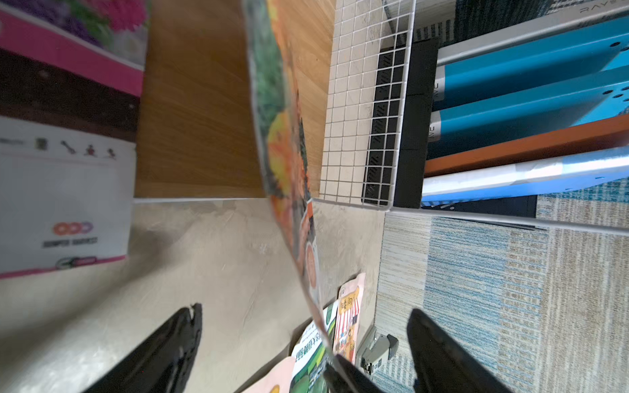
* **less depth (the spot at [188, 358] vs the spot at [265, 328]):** The spot at [188, 358].
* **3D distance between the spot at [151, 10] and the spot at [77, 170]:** 64 millimetres.
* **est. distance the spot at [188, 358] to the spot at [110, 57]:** 104 millimetres.
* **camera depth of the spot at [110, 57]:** 73 millimetres.
